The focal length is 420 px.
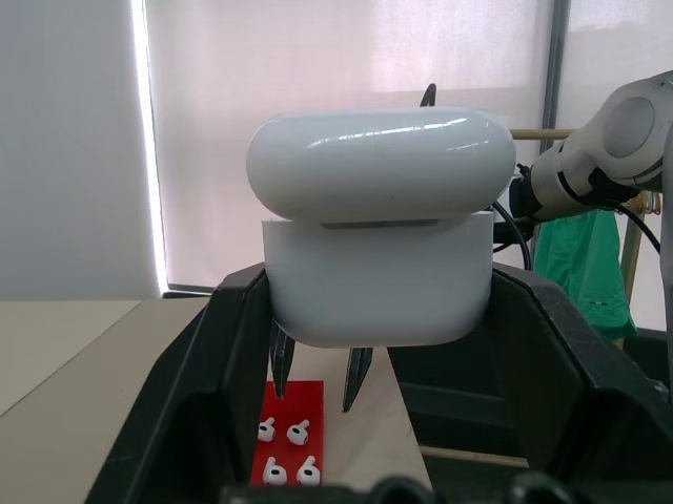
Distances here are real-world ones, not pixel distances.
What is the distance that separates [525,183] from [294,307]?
0.340 m

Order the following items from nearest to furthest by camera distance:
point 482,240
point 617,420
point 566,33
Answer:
point 617,420 → point 482,240 → point 566,33

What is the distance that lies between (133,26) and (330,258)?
45.22 inches

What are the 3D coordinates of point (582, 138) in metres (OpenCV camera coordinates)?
(0.185, -0.088, 0.310)

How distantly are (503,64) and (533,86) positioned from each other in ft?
0.309

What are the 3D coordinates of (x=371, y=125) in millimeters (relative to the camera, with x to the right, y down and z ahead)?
(6, -23, 73)

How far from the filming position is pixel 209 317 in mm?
74

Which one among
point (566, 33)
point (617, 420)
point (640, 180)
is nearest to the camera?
point (617, 420)

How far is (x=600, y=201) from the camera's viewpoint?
1.032 ft

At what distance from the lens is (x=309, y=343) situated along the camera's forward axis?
0.093 metres

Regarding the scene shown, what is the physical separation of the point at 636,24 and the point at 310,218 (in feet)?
4.077

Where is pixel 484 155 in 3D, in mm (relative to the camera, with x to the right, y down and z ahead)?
(26, -17, 72)

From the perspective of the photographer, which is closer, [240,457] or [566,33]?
[240,457]

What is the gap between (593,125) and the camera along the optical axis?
0.298 m

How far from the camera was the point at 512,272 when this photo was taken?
0.297ft

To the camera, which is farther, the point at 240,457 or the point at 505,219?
the point at 505,219

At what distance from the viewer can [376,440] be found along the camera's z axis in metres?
0.307

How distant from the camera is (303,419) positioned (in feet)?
1.099

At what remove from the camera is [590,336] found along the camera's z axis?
6.5 centimetres

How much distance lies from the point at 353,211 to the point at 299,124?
1.8 cm

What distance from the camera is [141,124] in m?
1.022

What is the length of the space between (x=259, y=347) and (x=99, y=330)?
555mm

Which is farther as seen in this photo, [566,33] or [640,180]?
[566,33]
